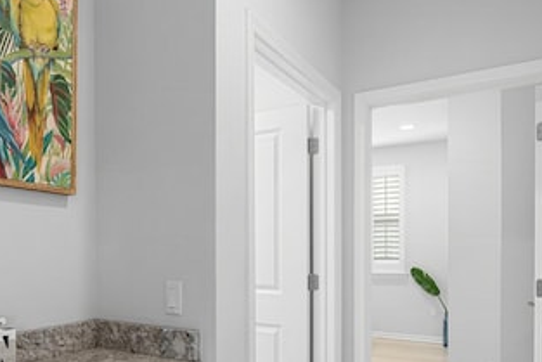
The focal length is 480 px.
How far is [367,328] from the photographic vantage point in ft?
8.66

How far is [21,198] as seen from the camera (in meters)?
1.57

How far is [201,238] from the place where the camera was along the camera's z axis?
1.58m

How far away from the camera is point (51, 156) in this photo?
65.3 inches

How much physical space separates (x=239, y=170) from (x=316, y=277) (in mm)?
1085

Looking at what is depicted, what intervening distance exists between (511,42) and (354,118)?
81 cm

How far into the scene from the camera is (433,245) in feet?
21.6

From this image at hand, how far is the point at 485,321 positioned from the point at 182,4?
3.15m

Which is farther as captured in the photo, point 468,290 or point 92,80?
point 468,290

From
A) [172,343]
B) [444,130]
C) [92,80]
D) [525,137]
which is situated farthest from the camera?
[444,130]

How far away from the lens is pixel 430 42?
104 inches

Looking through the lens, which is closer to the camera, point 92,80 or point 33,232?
point 33,232

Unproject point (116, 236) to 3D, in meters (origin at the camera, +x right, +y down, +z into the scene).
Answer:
(-0.59, 0.22, 1.77)

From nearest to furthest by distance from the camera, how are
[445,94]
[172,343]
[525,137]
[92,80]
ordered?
[172,343]
[92,80]
[445,94]
[525,137]

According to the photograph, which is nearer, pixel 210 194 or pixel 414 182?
pixel 210 194

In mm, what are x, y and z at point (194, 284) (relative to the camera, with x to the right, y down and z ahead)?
(-262, 357, 1571)

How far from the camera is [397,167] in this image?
6990 mm

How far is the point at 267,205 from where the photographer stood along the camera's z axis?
2.81 m

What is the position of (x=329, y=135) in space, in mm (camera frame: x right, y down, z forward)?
(313, -229, 2678)

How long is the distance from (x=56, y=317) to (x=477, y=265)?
318 centimetres

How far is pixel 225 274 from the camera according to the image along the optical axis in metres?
1.60

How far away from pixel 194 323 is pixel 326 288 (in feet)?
3.74

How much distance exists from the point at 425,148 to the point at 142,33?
566 centimetres
